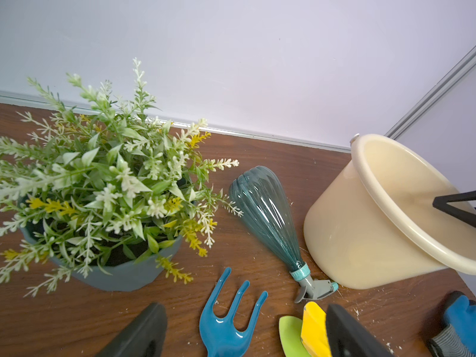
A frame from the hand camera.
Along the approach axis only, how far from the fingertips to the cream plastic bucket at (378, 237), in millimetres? roughly 136 mm
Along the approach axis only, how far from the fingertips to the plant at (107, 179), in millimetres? roughly 53 mm
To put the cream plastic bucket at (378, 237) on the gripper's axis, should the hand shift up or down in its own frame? down
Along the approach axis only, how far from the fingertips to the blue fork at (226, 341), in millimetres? roughly 82 mm
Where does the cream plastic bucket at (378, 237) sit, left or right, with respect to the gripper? right
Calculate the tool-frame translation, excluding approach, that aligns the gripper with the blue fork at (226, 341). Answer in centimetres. left by 2.1 cm, then down by 18.0 cm
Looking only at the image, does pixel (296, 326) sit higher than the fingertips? no
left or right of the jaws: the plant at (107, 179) left
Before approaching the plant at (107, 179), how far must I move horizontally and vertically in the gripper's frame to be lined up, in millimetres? left by 85 mm, then up by 38 mm
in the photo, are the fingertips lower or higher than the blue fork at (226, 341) higher
